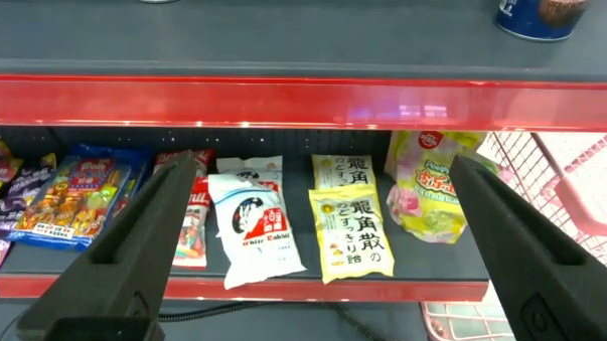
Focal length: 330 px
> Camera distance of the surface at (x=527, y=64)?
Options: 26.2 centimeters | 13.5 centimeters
26.2 centimeters
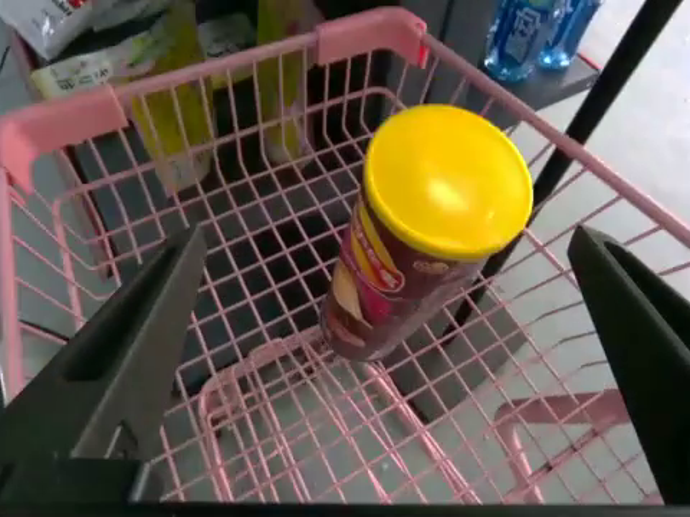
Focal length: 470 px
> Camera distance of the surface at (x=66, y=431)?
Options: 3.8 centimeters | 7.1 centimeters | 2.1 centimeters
7.1 centimeters
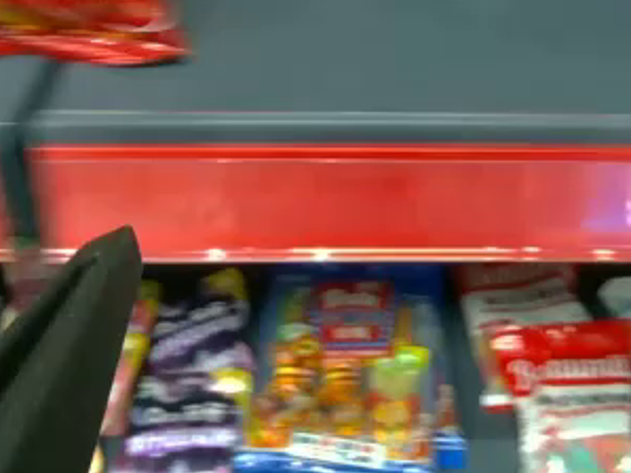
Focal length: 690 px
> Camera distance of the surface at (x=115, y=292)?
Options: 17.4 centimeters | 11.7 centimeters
11.7 centimeters
